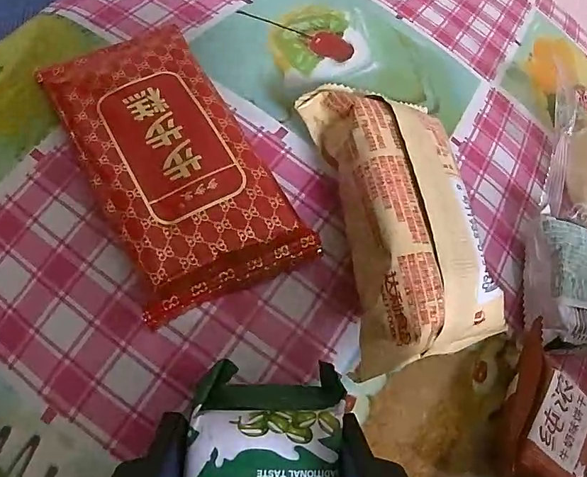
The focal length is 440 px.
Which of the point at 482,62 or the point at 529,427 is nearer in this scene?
the point at 529,427

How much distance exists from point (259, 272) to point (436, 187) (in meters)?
0.061

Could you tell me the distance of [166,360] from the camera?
12.5cm

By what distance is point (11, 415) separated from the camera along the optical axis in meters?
0.104

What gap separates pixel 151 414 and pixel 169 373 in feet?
0.045

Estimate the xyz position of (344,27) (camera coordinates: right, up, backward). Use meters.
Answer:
(0.027, 0.107, -0.202)

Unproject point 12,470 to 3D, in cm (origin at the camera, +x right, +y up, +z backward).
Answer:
(-8.5, -6.8, -9.8)

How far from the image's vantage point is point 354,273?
0.152 metres

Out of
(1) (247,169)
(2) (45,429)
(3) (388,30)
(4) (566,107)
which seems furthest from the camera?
(3) (388,30)

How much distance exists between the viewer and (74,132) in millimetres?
138

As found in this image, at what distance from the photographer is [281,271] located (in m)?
0.144

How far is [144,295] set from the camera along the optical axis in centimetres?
13.0

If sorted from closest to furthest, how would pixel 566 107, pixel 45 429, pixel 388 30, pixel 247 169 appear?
pixel 45 429 < pixel 247 169 < pixel 566 107 < pixel 388 30

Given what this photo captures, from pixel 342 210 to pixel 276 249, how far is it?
35 millimetres

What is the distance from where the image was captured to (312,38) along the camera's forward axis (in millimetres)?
192

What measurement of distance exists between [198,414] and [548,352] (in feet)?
0.477

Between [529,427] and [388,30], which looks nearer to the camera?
[529,427]

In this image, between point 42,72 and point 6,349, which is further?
point 42,72

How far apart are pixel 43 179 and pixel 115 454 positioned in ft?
0.317

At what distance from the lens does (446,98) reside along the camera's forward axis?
202 millimetres

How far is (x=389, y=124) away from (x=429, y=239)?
39mm

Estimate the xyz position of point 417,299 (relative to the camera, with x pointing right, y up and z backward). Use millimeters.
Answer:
(34, -16, -113)

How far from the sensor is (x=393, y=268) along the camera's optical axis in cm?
11.7
